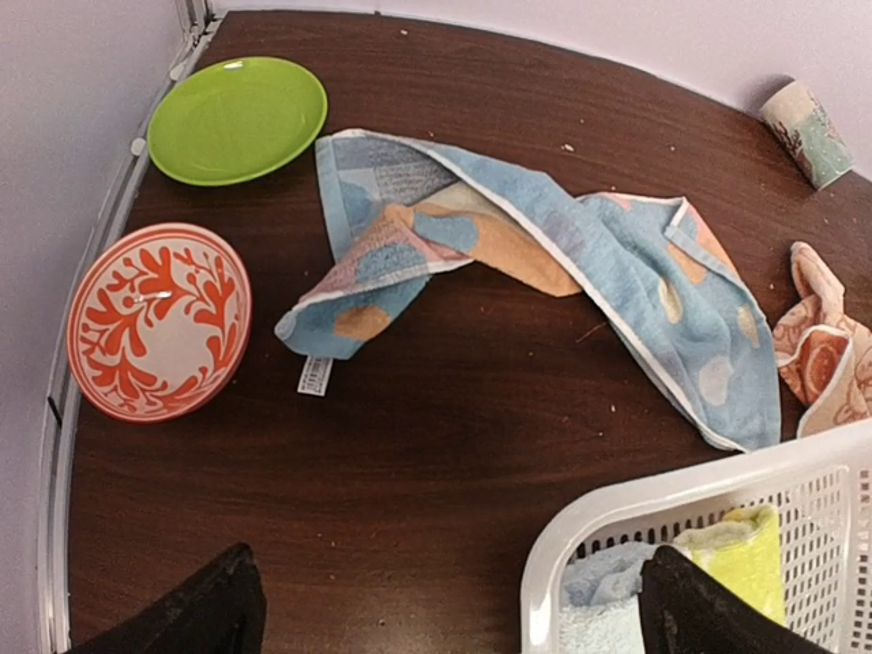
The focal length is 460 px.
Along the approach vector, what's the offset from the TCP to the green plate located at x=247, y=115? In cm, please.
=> The green plate located at x=247, y=115 is 30.2 centimeters ahead.
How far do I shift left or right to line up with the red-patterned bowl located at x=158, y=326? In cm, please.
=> 18.5 centimeters to the left to line up with the red-patterned bowl located at x=158, y=326.
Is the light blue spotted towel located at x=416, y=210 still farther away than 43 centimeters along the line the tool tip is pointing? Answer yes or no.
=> No.
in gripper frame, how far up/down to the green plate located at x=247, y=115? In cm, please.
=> The gripper's vertical error to the green plate located at x=247, y=115, expressed in its own frame, is 12.3 centimeters up.
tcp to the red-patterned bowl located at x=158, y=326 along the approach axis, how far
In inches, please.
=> 6.6 inches along the approach axis.
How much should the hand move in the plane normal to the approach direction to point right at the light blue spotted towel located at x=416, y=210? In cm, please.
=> Aligning the claw with the light blue spotted towel located at x=416, y=210 in the gripper's own frame takes 2.5 centimeters to the left and 4.2 centimeters up.
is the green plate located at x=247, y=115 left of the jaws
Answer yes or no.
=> Yes.
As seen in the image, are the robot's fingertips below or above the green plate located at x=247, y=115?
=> The robot's fingertips appear below the green plate located at x=247, y=115 in the image.
